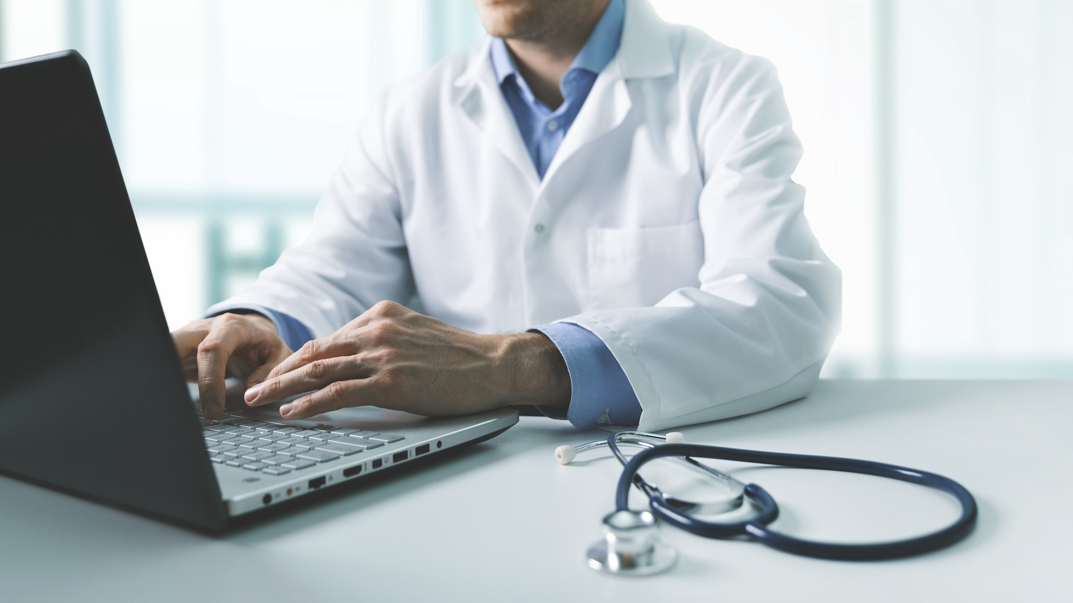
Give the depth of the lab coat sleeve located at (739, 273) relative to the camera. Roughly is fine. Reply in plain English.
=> Along the camera's viewing axis, the lab coat sleeve located at (739, 273) is 775 mm out.
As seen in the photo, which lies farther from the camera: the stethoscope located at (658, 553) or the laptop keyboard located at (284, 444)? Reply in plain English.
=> Between the stethoscope located at (658, 553) and the laptop keyboard located at (284, 444), the more distant from the lens is the laptop keyboard.
